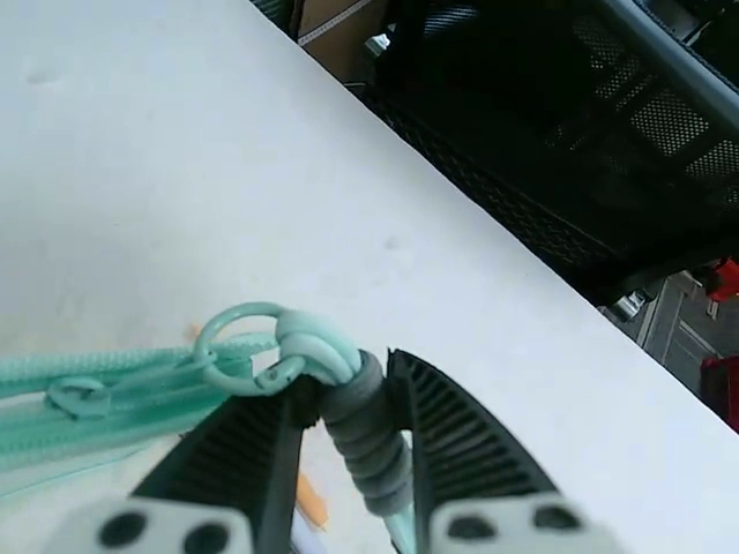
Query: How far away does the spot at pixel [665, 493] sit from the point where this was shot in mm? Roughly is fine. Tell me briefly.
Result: Close to 429 mm.
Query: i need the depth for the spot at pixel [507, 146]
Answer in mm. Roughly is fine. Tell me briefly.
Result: The camera is 661 mm from the spot at pixel [507, 146].
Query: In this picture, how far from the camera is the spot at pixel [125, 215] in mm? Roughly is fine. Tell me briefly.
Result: Around 351 mm.
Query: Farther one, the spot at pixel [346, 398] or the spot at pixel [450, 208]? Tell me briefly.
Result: I'd go with the spot at pixel [450, 208].
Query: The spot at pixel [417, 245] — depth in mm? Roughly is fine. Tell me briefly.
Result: 444 mm from the camera.
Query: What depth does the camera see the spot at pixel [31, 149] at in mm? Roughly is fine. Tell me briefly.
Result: I'd estimate 346 mm.
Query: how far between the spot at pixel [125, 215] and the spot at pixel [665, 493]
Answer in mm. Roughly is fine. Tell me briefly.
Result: Looks like 468 mm.
